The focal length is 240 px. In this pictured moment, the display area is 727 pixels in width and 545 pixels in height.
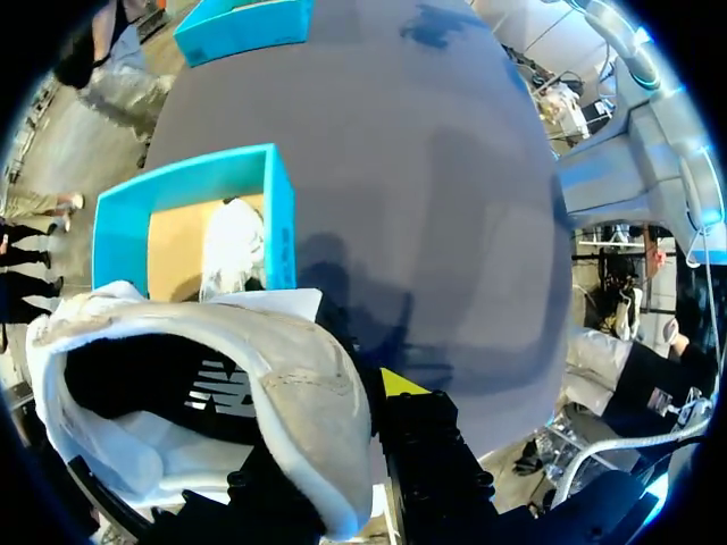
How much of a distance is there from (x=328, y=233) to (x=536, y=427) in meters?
0.731

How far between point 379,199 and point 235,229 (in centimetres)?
22.1

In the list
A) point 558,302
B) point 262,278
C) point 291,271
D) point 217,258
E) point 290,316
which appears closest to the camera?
point 290,316

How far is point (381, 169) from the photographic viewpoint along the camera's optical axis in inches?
14.41

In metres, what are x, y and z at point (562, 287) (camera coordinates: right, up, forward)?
(0.488, -0.023, 0.430)

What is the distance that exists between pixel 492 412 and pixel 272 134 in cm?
70.2

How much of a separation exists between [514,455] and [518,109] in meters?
2.459

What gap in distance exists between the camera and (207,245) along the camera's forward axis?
0.260 metres

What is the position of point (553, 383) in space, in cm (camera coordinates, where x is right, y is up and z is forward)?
(50.9, -27.8, 43.8)

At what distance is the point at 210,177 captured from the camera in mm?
240

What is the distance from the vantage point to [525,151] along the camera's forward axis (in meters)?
0.412

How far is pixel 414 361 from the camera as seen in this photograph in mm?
379

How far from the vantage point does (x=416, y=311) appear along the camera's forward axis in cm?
37.7

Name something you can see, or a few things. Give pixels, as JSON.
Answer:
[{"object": "shoebox", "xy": [278, 215]}]

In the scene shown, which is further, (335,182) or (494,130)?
(494,130)

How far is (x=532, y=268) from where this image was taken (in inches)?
16.24

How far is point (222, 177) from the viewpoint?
0.820ft

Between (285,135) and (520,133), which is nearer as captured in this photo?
(285,135)
